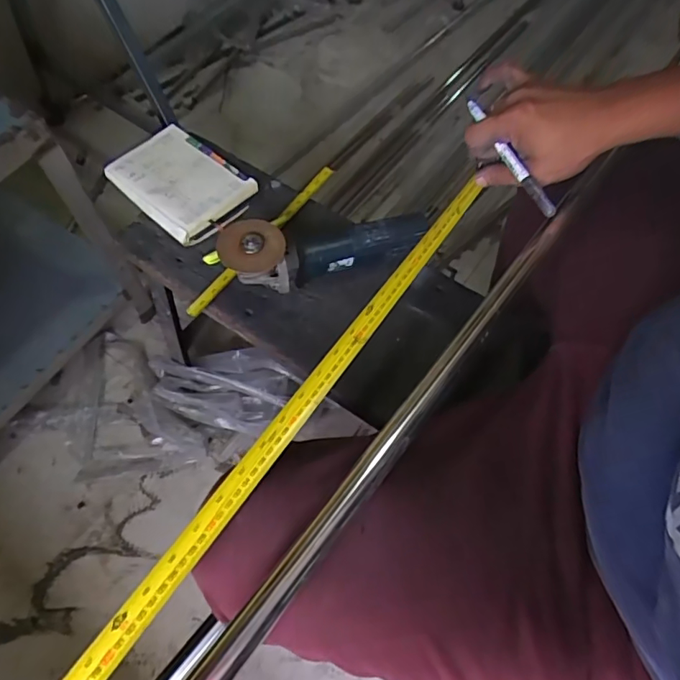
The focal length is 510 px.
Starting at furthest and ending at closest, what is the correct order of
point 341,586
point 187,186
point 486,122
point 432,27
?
point 432,27, point 187,186, point 486,122, point 341,586

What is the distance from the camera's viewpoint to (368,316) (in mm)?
460

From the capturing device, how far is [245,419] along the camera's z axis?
3.414ft

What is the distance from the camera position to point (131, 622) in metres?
0.34

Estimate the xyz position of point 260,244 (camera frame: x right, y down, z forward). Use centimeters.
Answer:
(-10.3, -12.4, 65.8)

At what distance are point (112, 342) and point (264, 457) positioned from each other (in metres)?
0.85

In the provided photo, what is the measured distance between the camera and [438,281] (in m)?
0.73

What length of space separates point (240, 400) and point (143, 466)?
22.8 centimetres

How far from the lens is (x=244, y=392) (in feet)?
3.38

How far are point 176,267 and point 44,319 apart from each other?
1.672 feet

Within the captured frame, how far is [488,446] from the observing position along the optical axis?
426mm

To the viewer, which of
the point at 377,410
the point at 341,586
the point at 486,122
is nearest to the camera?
the point at 341,586

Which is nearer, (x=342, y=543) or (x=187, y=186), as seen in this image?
(x=342, y=543)

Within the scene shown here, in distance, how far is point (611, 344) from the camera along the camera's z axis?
1.532 ft

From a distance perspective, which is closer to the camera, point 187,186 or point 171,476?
point 187,186

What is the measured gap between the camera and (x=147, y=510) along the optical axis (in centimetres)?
98.4

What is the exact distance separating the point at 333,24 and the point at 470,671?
60.89 inches

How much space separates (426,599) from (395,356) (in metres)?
0.36

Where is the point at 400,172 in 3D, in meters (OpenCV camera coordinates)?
(0.153, -0.423, 1.276)

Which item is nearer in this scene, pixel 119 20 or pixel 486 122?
pixel 486 122

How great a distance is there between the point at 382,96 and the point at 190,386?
91.5cm

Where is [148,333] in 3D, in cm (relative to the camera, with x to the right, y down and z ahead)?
(-43.9, -1.4, 116.1)

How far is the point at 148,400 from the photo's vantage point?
39.52 inches
